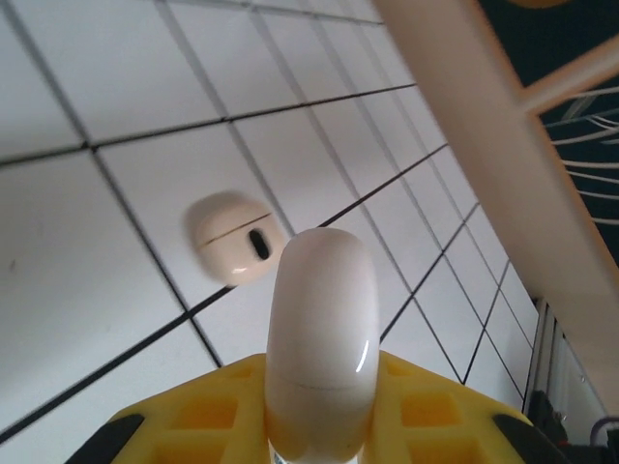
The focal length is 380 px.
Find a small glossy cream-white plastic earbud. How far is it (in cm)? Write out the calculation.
Pixel: (239, 237)
Edges: (199, 254), (277, 220)
Size in pixels = √((277 - 199)² + (254 - 220)²) = 85 px
Real size ≈ 5.1 cm
Distance from the camera = focal length · real size / size in pixels = 380 · 5.1 / 85 = 22.8 cm
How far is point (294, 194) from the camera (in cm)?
29.1
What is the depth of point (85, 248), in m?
0.18
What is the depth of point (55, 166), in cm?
18.0
